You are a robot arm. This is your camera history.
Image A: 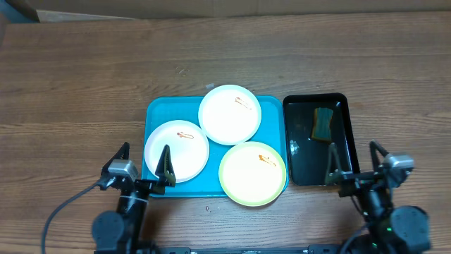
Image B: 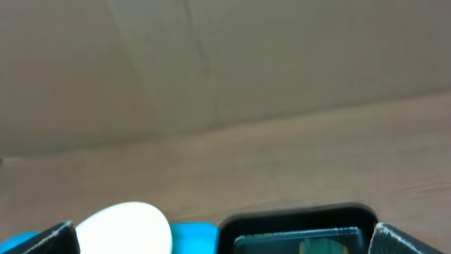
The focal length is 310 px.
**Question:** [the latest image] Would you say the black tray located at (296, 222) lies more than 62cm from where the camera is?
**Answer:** No.

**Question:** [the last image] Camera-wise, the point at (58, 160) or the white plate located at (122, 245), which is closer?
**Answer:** The white plate located at (122, 245) is nearer the lens.

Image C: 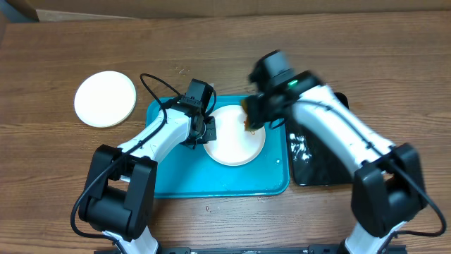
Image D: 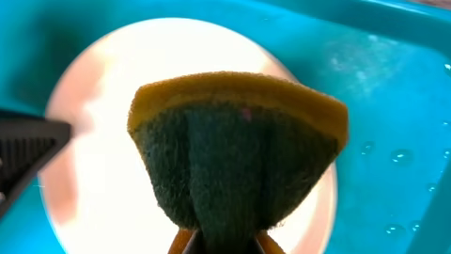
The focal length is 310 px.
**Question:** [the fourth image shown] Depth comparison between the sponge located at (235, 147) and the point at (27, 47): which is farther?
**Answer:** The point at (27, 47) lies farther out.

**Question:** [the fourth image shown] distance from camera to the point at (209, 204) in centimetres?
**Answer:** The camera is 7.8cm from the point at (209, 204).

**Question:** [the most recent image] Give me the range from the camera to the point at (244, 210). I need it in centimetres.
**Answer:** 7.8cm or so.

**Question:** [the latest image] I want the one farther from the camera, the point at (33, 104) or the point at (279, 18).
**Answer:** The point at (33, 104), I'd say.

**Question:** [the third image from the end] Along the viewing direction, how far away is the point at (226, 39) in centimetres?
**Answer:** Estimated at 59.9cm.

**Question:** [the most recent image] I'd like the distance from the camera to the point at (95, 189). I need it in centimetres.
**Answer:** Roughly 21.6cm from the viewpoint.

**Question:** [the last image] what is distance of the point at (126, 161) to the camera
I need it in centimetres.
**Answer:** Estimated at 20.9cm.

